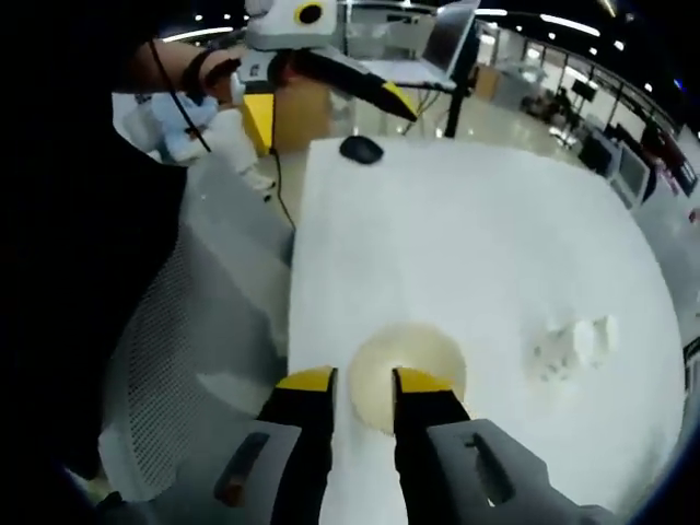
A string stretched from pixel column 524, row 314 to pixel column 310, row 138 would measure 199.2 cm.
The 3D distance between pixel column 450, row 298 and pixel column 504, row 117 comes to 447.0 cm.
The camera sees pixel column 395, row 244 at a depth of 30.4 cm.
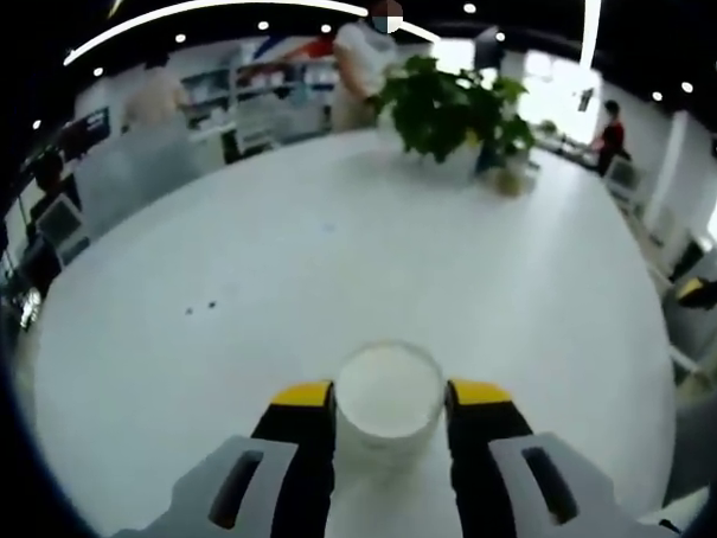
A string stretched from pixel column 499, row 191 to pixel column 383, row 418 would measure 58.4 cm.
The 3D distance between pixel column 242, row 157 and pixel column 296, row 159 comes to 192.7 cm.
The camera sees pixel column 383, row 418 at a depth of 9.2 cm.
